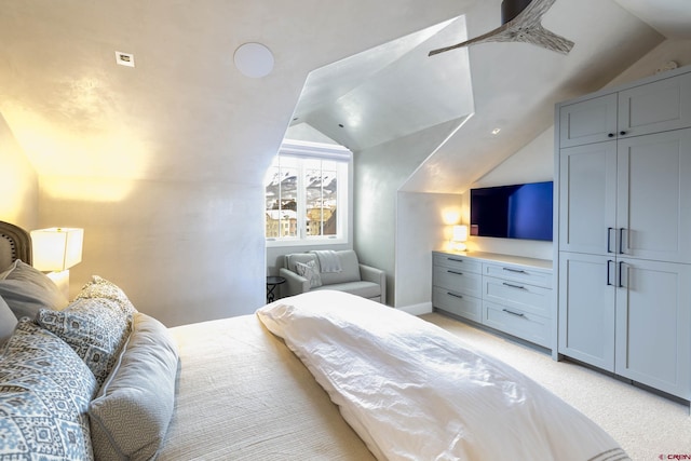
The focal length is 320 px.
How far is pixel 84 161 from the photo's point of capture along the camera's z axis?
2537mm

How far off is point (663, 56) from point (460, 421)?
11.7 feet

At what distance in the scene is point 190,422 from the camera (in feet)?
3.53

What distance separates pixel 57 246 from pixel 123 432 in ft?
5.80

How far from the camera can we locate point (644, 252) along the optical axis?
2.33 meters

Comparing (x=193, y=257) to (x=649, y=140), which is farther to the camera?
(x=193, y=257)

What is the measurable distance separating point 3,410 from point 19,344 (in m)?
0.35

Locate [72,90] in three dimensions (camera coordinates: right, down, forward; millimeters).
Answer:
(-1715, -883, 2039)

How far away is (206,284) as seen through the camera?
3143 mm

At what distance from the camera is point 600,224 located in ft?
8.39

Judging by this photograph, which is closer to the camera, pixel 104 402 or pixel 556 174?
pixel 104 402

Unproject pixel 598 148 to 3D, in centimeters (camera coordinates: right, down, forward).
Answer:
(200, -65, 256)

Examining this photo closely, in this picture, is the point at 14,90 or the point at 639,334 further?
the point at 639,334

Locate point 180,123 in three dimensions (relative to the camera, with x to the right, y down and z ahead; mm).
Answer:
(-1249, -811, 2459)

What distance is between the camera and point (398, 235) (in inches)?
161

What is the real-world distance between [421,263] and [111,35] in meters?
3.71

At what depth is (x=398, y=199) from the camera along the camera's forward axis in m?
4.07

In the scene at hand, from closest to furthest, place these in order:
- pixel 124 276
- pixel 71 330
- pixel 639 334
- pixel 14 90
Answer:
pixel 71 330 → pixel 14 90 → pixel 639 334 → pixel 124 276

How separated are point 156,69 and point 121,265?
167 centimetres

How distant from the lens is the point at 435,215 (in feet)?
14.2

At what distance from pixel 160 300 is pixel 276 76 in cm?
220

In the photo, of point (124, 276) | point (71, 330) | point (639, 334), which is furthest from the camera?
point (124, 276)

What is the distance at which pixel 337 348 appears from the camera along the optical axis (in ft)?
4.63
